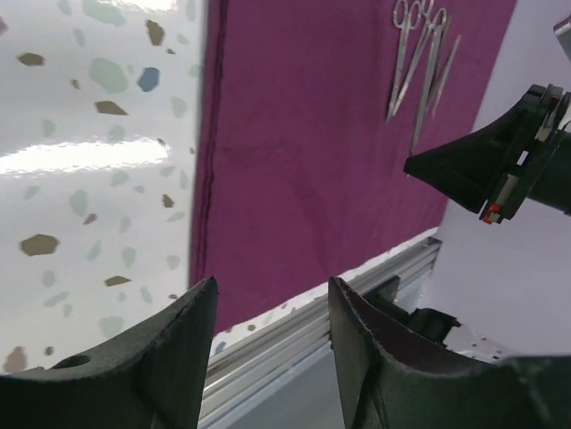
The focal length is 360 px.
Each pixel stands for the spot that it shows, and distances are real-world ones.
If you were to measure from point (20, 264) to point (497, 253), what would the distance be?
2.554 feet

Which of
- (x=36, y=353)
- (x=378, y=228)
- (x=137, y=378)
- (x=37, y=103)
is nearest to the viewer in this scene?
(x=137, y=378)

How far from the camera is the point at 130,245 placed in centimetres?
25.6

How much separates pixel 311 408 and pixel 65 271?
51.8cm

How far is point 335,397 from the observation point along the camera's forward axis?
0.68 metres

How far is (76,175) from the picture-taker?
21.4cm

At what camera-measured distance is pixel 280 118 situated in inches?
12.12

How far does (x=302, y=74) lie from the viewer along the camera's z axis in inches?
12.14

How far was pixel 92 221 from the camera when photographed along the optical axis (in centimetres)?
23.0

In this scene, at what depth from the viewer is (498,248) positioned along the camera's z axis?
71.7 cm

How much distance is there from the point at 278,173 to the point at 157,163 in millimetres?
117

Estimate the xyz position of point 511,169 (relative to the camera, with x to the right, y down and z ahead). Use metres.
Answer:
(0.174, -0.034, 0.274)

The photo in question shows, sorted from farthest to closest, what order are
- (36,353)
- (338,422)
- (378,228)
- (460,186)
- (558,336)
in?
1. (338,422)
2. (558,336)
3. (378,228)
4. (460,186)
5. (36,353)

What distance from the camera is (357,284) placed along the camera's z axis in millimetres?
570

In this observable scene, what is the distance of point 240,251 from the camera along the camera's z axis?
33.4cm

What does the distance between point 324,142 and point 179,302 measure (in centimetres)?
28.3

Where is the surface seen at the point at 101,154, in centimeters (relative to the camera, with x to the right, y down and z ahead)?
(-11.0, -3.6, 22.0)

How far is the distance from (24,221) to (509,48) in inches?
29.80

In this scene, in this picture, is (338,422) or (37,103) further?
(338,422)

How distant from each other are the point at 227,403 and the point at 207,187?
0.28 meters

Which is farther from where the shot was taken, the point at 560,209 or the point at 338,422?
the point at 338,422

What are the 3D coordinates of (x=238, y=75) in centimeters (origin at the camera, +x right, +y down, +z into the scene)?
(-3.3, -9.9, 26.1)

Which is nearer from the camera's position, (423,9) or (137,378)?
(137,378)
